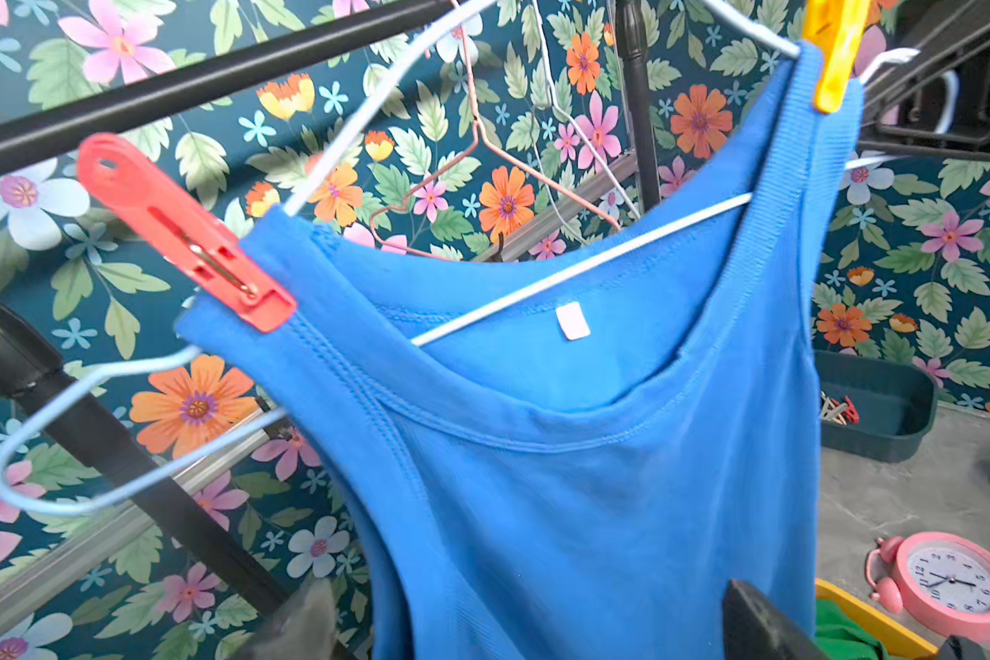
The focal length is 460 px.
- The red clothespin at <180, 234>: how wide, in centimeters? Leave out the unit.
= 1.6
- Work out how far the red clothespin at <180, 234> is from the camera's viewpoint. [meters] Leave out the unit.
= 0.132
